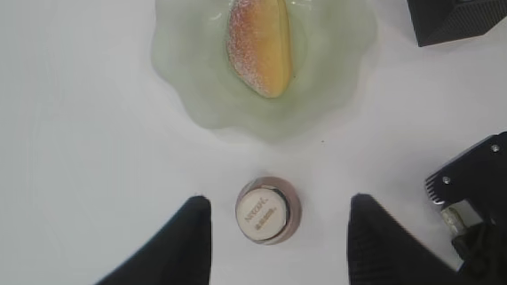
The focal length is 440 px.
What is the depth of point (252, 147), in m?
0.46
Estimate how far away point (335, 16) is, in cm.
45.6
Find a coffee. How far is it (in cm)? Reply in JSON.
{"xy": [266, 211], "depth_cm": 28.0}
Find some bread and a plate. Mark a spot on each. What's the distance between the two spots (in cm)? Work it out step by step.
Bread: pixel (259, 38), depth ≈ 41.2 cm
Plate: pixel (342, 20), depth ≈ 44.8 cm
Gap in the image plane ≈ 8.7 cm
Depth gap = 44.8 - 41.2 = 3.6 cm
Straight-line distance = sqrt(gap in the image plane^2 + depth gap^2) = sqrt(8.7^2 + 3.6^2) = 9.4 cm
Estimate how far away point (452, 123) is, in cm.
45.2
